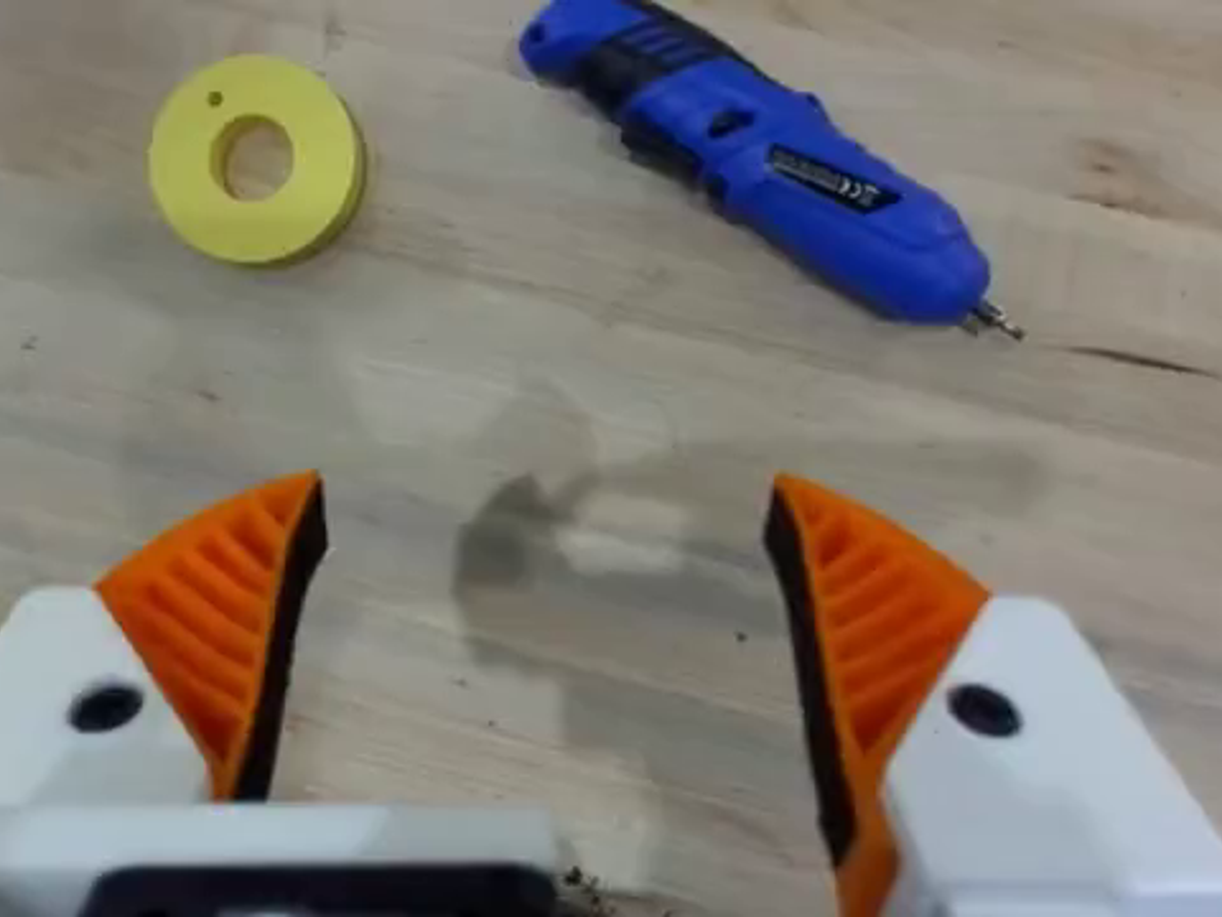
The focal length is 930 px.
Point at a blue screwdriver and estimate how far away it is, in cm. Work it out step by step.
Location: (739, 136)
Edges: (746, 226), (822, 108)
Size in pixels = sqrt((822 - 746)^2 + (226 - 108)^2) = 140 px
True size ≈ 5.3 cm
Depth = focal length * true size / size in pixels = 930 * 5.3 / 140 = 35.2 cm
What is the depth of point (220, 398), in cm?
41.2
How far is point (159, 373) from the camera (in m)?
0.414
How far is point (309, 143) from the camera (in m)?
0.394
